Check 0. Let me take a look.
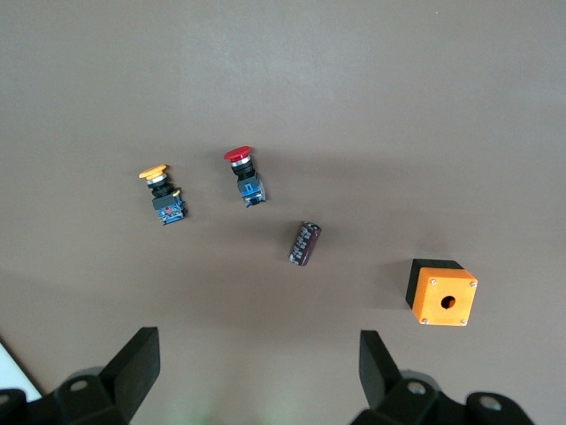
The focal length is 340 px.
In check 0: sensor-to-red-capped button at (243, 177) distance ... 470 millimeters
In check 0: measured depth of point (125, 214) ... 511 millimeters
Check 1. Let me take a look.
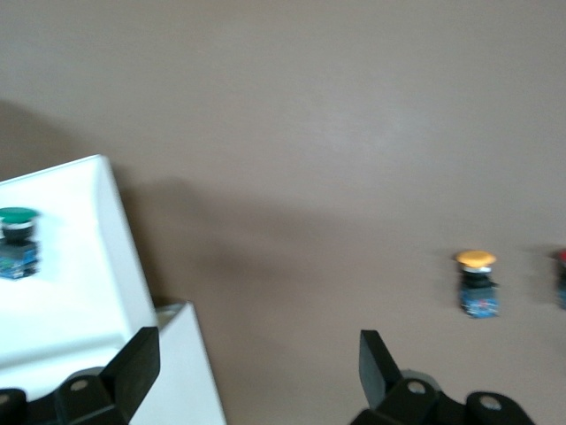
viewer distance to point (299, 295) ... 470 millimeters
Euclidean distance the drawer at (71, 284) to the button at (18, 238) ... 79 millimeters
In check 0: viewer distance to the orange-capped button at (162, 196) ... 479 millimeters
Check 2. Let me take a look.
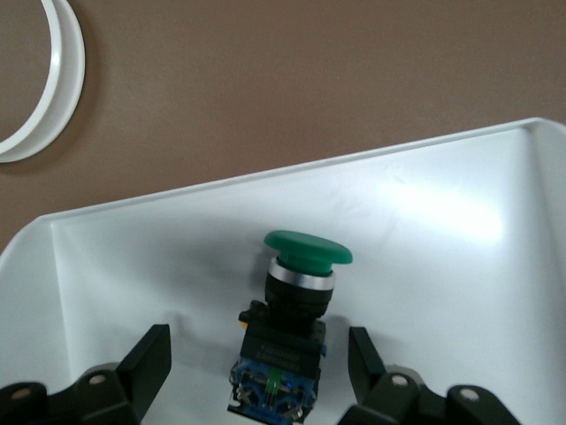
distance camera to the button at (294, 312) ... 147 millimeters
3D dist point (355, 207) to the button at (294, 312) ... 59 millimeters
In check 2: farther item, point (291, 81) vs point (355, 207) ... point (291, 81)
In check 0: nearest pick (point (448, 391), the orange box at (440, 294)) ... the orange box at (440, 294)
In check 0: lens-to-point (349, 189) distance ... 504 millimeters
